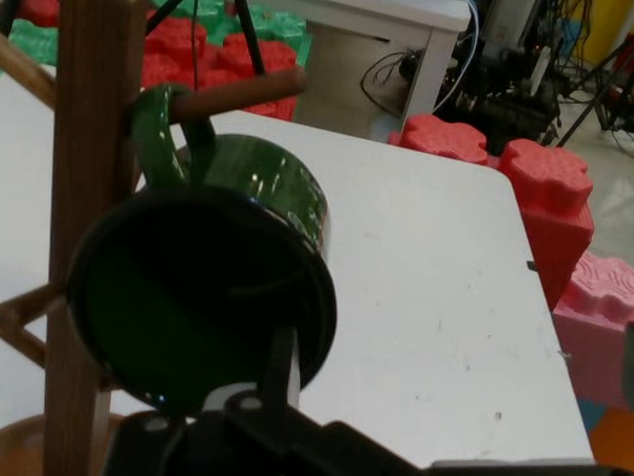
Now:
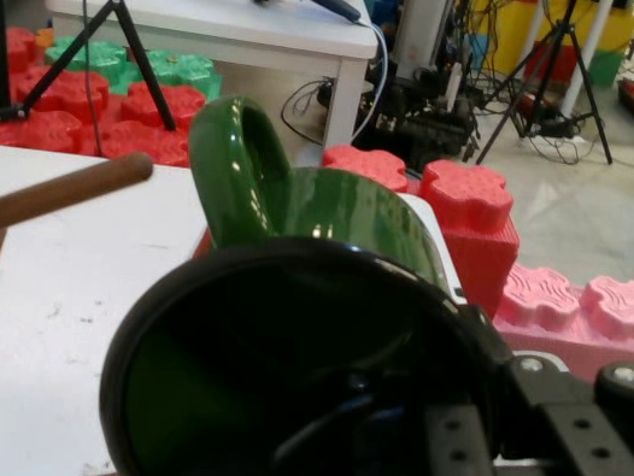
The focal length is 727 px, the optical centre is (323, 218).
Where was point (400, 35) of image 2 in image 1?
[491, 13]
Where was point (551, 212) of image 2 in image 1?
[625, 209]
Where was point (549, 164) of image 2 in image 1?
[628, 160]
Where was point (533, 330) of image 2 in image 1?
[596, 319]
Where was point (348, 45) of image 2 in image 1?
[441, 16]
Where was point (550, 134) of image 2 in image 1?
[633, 130]
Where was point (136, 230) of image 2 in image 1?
hidden
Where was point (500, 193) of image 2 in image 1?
[580, 177]
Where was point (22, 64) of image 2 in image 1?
hidden
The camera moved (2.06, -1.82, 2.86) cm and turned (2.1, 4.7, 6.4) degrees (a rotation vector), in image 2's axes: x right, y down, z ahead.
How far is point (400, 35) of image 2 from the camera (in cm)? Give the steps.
Same point in image 1: (491, 13)
Lens distortion: small
Corrected for the turn = (491, 13) rotated by (-2.1, -4.7, -6.4) degrees = (406, 30)
Parallax in x = 406 - 400 = 6 px, too small to triangulate
Depth by eye ~ 222.9 cm
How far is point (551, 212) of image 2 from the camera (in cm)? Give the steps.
Same point in image 1: (625, 209)
Lens distortion: small
Corrected for the turn = (625, 209) rotated by (-2.1, -4.7, -6.4) degrees = (556, 206)
Parallax in y = 206 - 212 = -6 px, too small to triangulate
Depth by eye ~ 222.1 cm
